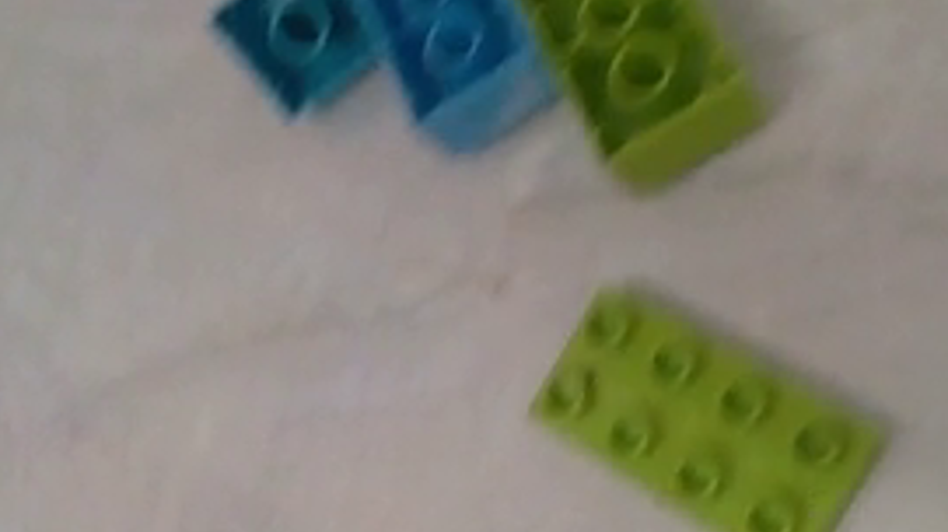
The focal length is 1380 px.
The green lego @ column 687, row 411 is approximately 0.032 m in width.
